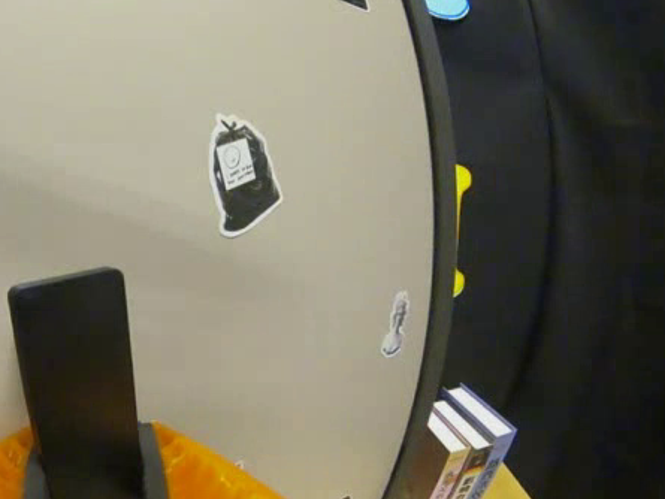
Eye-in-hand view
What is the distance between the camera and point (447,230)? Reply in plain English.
Looking through the camera, point (447,230) is about 33.2 cm away.

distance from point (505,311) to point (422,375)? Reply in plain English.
As the crow flies, point (505,311) to point (422,375) is 66.4 cm.

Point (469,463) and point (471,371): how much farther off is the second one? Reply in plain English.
The range offset of point (471,371) beyond point (469,463) is 47.0 cm.

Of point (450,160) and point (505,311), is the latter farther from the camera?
Yep.

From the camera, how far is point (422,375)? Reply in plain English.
Point (422,375) sits 35.3 cm from the camera.

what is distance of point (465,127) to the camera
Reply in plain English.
Point (465,127) appears at a camera distance of 86.3 cm.

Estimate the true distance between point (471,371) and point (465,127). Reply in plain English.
The distance separating point (471,371) and point (465,127) is roughly 51.8 cm.

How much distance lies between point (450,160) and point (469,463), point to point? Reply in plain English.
The estimated distance from point (469,463) to point (450,160) is 37.2 cm.

